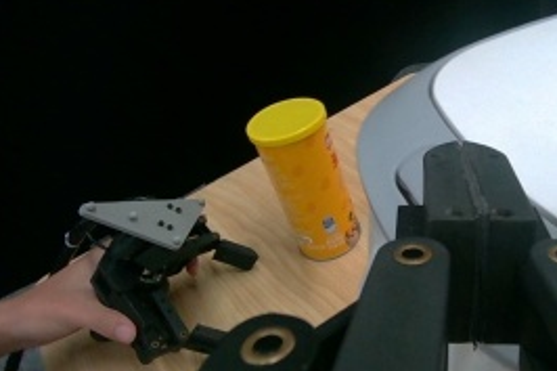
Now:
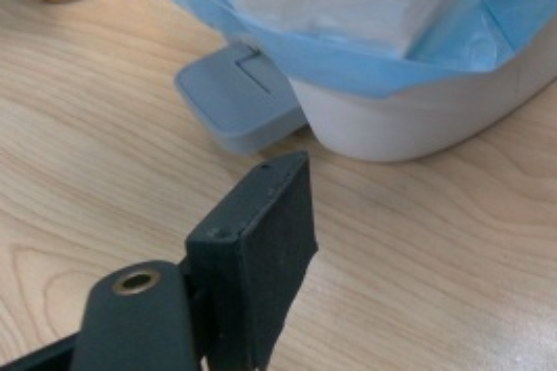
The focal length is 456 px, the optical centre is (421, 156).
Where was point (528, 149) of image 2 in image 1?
out of view
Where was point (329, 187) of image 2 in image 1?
out of view
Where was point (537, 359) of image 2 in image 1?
out of view
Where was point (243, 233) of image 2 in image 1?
on the gripper
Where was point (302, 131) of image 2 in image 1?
out of view
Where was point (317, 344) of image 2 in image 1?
out of view
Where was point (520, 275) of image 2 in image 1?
out of view
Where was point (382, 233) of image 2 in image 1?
out of view
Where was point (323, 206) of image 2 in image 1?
out of view
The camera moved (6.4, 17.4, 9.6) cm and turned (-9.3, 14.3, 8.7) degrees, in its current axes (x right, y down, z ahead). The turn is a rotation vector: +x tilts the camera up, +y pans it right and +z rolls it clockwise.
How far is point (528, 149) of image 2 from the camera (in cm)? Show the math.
Match in image 1: out of view, so can't triangulate
Depth by eye ~ 19.1 cm
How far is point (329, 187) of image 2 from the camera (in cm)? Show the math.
Match in image 1: out of view, so can't triangulate
Depth by eye ~ 18.9 cm
